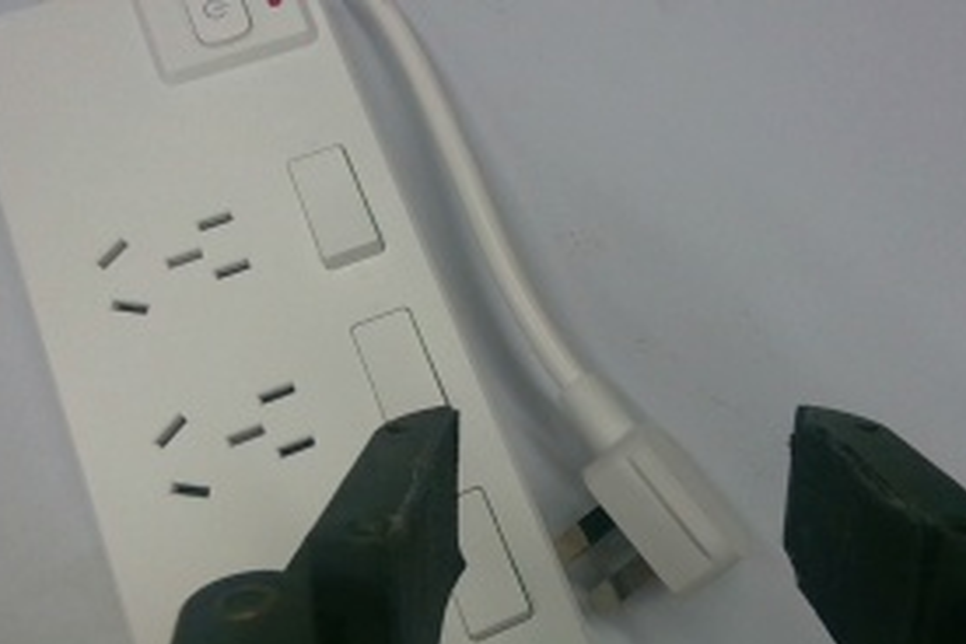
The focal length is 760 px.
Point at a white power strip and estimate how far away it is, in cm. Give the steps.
Position in the image: (243, 316)
Endpoints: (87, 481), (458, 333)
Apparent size = sqrt((458 - 87)^2 + (481 - 333)^2) = 399 px
Real size: about 8.3 cm
Depth = focal length * real size / apparent size = 760 * 8.3 / 399 = 15.8 cm
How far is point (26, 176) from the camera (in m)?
0.172
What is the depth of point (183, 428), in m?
0.160
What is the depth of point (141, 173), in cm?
17.3
